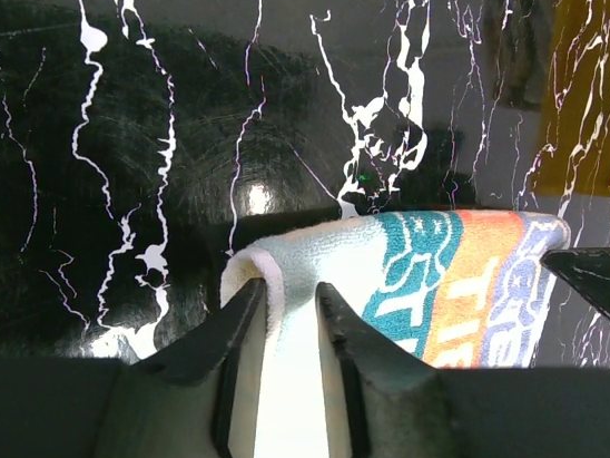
### How far does the camera sit from the spot at (302, 152) (inches)? Round it.
7

### How far does the camera sit from the spot at (550, 44) (inches)? Round it.
11

### How far does the camera sit from the spot at (206, 93) (inches)? Round it.
6

### How far does the camera sit from the spot at (435, 111) (inches)? Round it.
9

### How far does the camera sit from the spot at (353, 367) (inches)? Round it.
3

### How far does the camera sit from the spot at (420, 57) (inches)? Round it.
8

